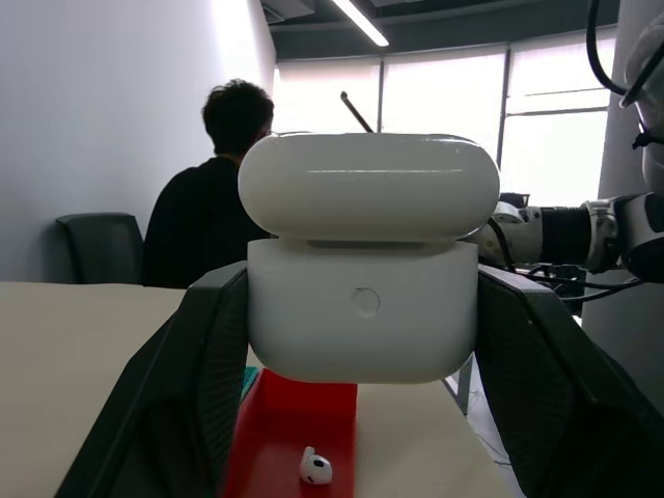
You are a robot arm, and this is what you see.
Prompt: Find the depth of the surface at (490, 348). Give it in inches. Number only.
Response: 3.3

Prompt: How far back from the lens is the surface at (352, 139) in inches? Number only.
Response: 3.2

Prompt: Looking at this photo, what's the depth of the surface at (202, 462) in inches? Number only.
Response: 2.6

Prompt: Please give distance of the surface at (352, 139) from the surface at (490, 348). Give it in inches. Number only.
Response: 2.0

